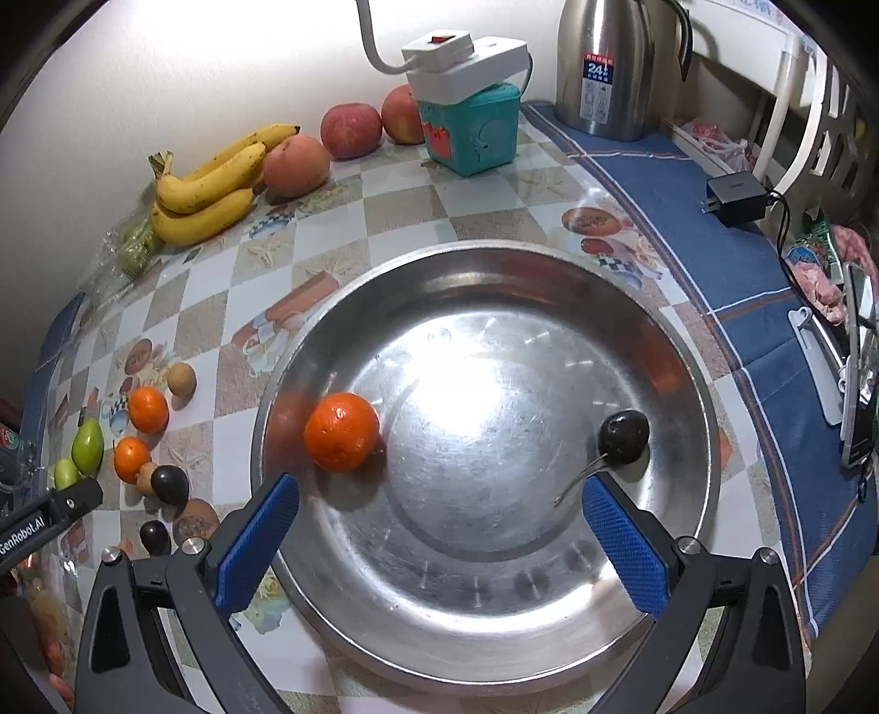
(1) With only leftward moves allowed in the camera's view, which of the tangerine at <341, 431> or the dark stemmed fruit at <624, 438> should be moved to close the gap between them?
A. the tangerine
B. the dark stemmed fruit
Solution: B
(2) From the camera's view, is the claim 'the tangerine at <341, 431> is not right of the dark stemmed fruit at <624, 438>' mistaken?
A. no
B. yes
Solution: A
